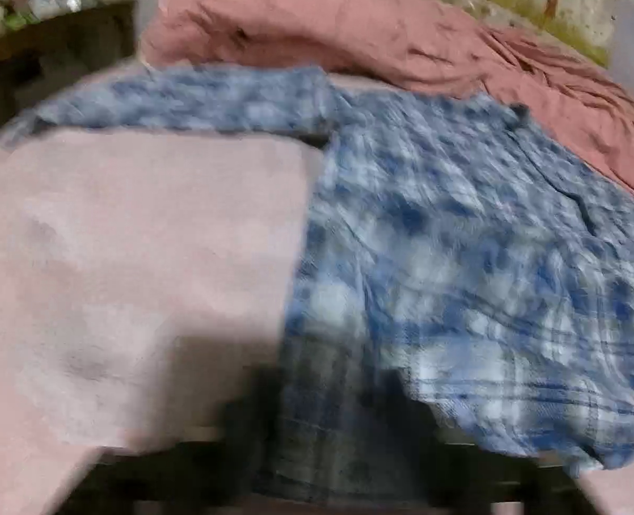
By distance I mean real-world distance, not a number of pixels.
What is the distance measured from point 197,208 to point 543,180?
0.397 metres

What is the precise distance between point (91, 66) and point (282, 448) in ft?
5.315

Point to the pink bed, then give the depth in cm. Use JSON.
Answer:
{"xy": [90, 266], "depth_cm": 14.2}

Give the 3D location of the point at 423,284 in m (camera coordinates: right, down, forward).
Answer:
(0.054, 0.013, 0.159)

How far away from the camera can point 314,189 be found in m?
0.210

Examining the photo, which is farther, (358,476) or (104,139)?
(104,139)

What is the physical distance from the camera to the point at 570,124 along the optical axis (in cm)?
49.0

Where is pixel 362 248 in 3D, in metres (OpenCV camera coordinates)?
(0.024, -0.005, 0.170)

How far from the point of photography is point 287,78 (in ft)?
1.239

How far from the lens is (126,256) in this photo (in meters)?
0.150

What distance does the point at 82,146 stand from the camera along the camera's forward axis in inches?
9.53

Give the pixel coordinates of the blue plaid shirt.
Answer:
(485, 266)

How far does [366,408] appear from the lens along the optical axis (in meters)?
0.102

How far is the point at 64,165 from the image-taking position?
21.4cm

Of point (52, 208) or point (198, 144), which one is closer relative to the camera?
point (52, 208)

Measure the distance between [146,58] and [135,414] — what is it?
0.589 m

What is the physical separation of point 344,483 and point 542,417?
0.322ft

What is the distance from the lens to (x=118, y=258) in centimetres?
14.9
